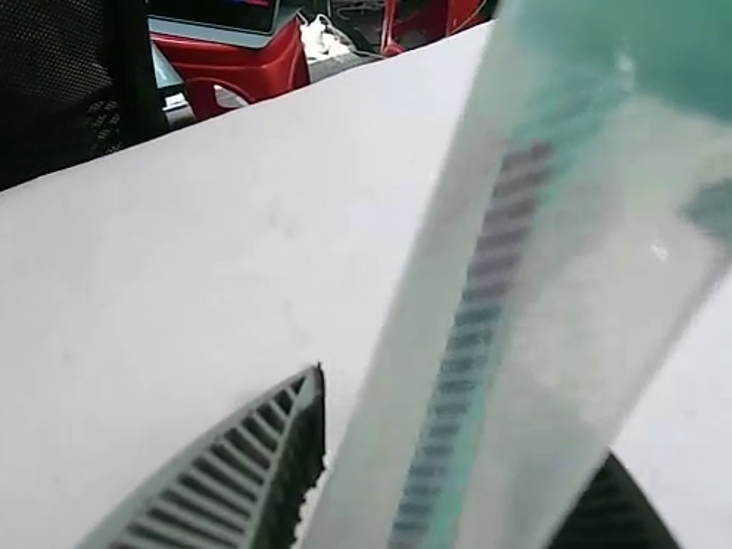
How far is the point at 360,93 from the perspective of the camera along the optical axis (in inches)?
18.13

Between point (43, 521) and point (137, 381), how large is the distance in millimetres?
64

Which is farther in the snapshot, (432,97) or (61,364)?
(432,97)

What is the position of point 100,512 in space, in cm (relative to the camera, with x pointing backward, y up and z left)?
(-24.7, -8.7, 9.7)

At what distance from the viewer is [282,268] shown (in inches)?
13.28

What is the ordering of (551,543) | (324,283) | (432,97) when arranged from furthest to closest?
(432,97) > (324,283) > (551,543)

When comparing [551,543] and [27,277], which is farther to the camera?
[27,277]

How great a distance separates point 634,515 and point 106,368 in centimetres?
25.2

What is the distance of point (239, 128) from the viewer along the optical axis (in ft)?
1.399

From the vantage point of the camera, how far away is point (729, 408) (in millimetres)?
282

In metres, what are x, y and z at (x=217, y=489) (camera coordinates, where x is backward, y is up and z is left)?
(-0.096, -0.031, 0.021)

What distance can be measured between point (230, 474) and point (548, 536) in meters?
0.046

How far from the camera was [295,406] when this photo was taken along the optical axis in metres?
0.119

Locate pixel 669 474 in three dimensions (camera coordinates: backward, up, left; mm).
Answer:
(-261, -78, -118)

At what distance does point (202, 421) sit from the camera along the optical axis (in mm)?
274

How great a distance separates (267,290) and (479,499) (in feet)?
0.784

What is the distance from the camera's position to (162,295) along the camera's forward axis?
12.74 inches

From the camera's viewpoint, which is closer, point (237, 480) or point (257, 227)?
point (237, 480)

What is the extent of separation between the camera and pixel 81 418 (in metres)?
0.275

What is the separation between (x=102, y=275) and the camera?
33.3 cm

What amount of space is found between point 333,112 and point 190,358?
0.702 feet

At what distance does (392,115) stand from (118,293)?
21.5 centimetres

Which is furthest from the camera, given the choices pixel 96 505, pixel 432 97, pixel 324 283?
pixel 432 97
